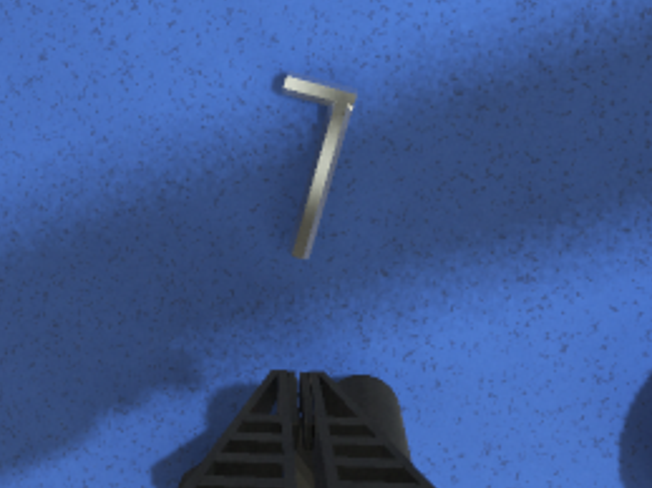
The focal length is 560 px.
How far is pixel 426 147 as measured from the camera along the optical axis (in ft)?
0.613

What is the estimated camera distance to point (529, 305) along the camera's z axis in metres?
0.199

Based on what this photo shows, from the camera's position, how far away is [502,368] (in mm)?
205

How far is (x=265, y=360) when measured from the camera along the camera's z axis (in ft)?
0.676

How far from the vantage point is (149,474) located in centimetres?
21.8

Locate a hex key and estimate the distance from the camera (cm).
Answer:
(323, 152), 18.1 cm

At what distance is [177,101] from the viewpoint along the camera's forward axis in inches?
7.24

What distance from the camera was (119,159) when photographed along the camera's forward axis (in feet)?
0.620

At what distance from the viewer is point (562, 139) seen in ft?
0.610
